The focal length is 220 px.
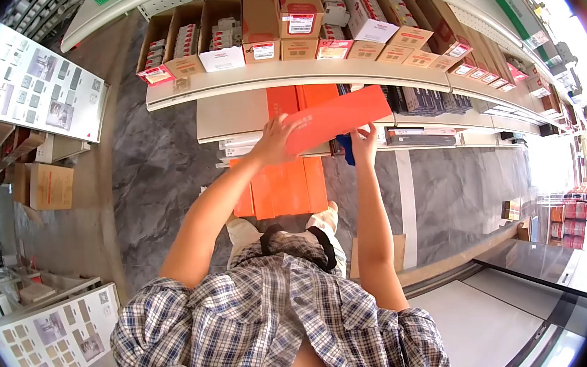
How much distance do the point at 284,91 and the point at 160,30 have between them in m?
0.484

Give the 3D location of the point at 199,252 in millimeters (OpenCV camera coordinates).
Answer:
(-142, 104, 297)

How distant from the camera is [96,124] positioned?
1304 millimetres

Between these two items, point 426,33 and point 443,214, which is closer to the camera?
point 426,33

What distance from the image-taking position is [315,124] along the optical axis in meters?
0.553

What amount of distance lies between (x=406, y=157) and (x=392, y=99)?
0.776 m

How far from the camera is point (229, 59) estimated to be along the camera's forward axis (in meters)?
0.430

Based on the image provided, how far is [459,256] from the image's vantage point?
1.478 meters

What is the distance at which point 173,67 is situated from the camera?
1.335 feet

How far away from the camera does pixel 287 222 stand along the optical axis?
1447 millimetres

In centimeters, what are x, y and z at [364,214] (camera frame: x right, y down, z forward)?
(15.5, 6.6, 45.3)

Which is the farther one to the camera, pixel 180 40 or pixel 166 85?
pixel 166 85

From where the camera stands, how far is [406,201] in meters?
1.502

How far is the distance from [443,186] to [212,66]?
6.118 feet

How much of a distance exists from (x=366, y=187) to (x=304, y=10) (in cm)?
39.7

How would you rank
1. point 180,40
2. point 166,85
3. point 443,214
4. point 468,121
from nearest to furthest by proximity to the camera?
1. point 180,40
2. point 166,85
3. point 468,121
4. point 443,214

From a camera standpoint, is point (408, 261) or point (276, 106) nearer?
point (276, 106)

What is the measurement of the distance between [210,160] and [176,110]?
0.515 m

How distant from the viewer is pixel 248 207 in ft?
3.820

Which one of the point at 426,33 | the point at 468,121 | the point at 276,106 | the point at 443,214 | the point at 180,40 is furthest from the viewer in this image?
the point at 443,214

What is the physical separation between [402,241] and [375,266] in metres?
1.354

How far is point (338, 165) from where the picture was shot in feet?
4.695

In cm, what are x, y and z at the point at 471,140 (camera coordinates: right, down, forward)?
(158.3, -38.6, 143.4)
